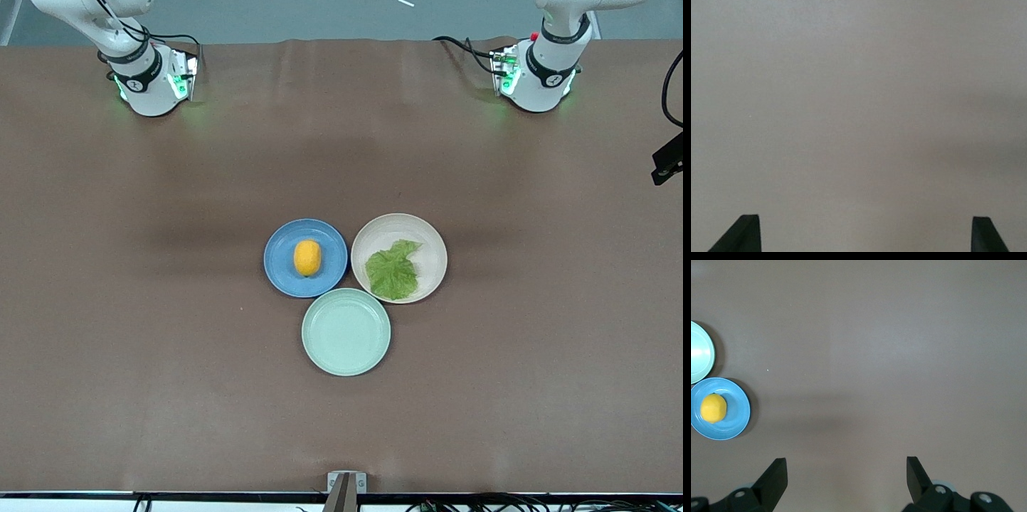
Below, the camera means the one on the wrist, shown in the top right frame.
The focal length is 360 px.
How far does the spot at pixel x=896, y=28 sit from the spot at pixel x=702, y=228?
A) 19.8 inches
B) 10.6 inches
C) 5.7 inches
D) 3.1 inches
A)

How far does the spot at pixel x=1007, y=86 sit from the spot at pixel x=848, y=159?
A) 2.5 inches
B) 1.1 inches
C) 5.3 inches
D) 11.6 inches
D)

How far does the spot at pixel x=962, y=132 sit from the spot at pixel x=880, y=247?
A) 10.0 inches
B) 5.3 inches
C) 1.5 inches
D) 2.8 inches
A)

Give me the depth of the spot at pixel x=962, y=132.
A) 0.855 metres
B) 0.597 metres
B)

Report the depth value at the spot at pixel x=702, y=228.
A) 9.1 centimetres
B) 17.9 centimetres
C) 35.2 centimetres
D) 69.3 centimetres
D)

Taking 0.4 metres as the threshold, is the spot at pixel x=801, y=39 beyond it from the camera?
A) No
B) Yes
B)

